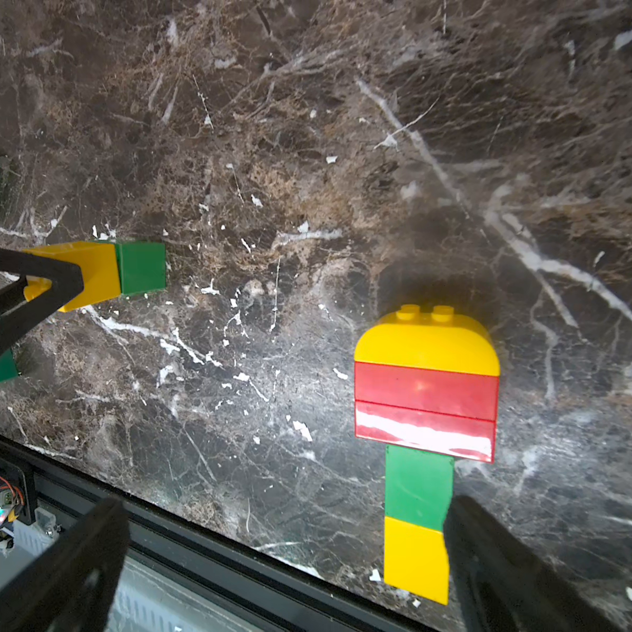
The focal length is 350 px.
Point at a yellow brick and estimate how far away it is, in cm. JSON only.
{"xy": [416, 564], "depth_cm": 18.3}
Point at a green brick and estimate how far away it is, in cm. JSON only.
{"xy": [420, 472], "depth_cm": 17.4}
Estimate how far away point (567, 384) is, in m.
0.168
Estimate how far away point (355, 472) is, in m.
0.225
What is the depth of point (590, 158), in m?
0.152
